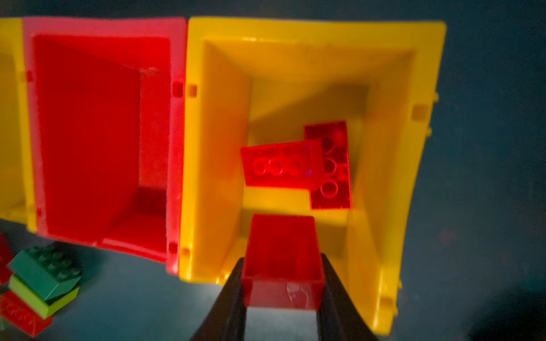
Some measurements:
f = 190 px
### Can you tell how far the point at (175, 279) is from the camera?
22.2 centimeters or so.

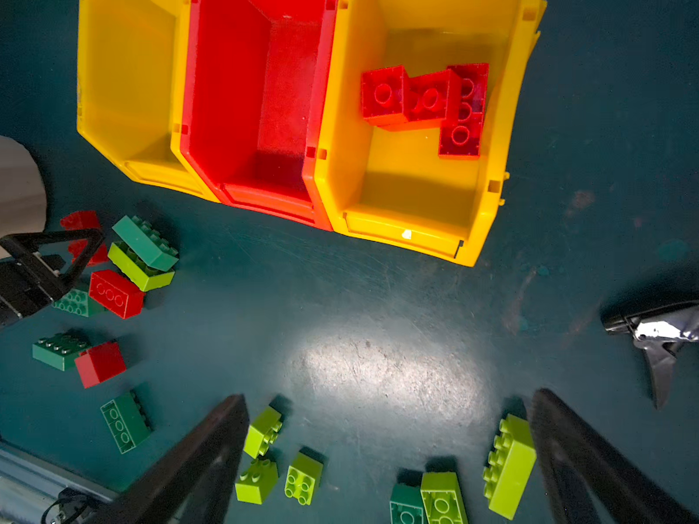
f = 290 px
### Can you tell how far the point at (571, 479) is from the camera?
7.8 centimeters or so.

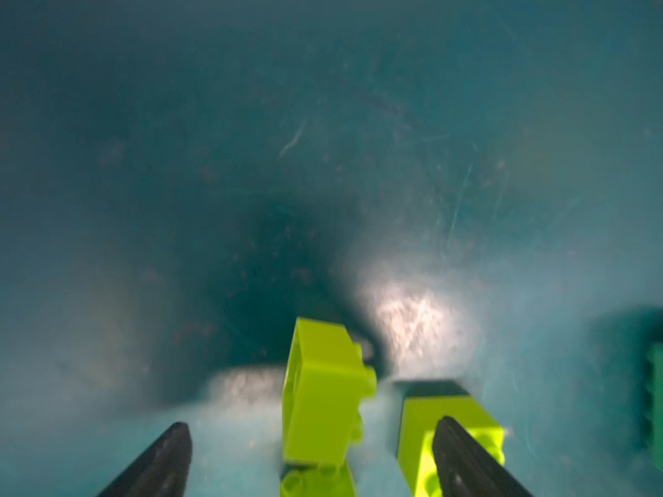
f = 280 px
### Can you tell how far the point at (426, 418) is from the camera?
11.0 centimeters or so.

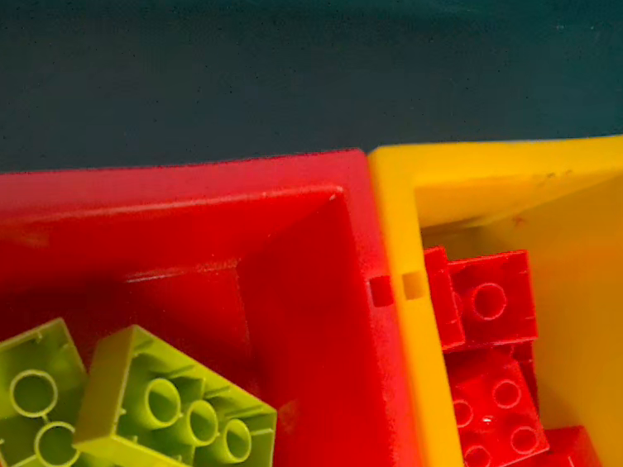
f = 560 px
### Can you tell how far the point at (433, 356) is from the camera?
14.9 centimeters or so.

